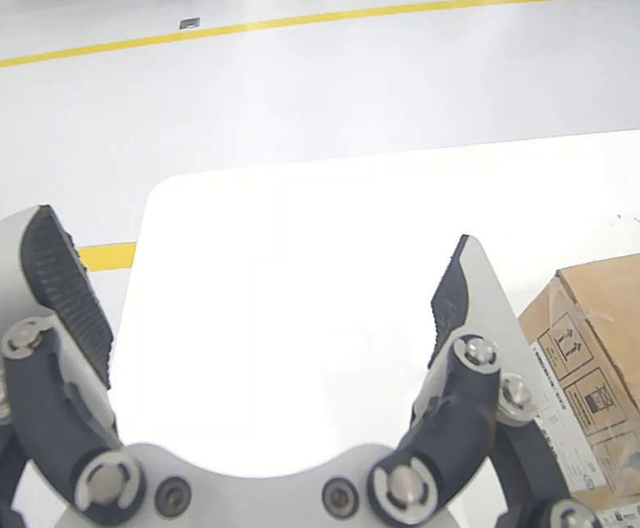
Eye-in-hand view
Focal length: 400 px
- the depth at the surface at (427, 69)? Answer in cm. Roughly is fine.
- 174 centimetres
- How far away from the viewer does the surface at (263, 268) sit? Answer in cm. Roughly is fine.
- 47 centimetres
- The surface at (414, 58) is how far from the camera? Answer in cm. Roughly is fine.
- 179 centimetres
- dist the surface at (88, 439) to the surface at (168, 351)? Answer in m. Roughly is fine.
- 0.38 metres
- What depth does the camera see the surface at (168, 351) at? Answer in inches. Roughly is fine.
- 17 inches
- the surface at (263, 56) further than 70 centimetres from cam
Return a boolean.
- true
